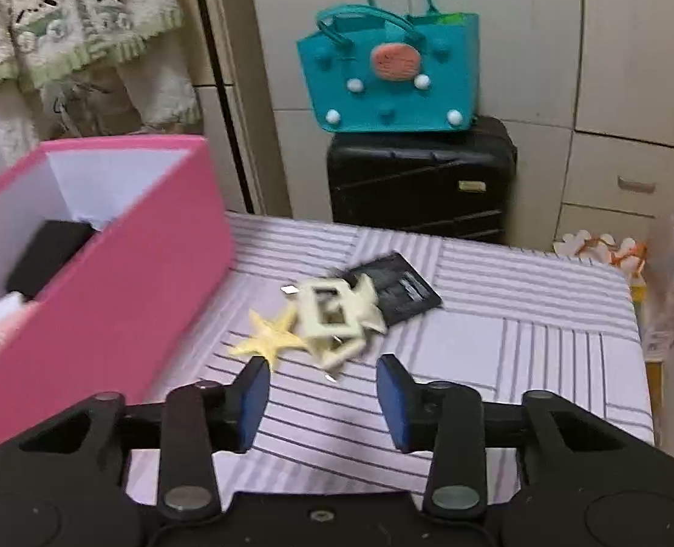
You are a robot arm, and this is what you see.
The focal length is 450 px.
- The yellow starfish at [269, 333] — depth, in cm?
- Estimated at 29.8 centimetres.
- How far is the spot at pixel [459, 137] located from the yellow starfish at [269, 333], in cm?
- Looks like 65.1 centimetres.
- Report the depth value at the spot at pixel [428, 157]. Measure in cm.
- About 78.7 centimetres.
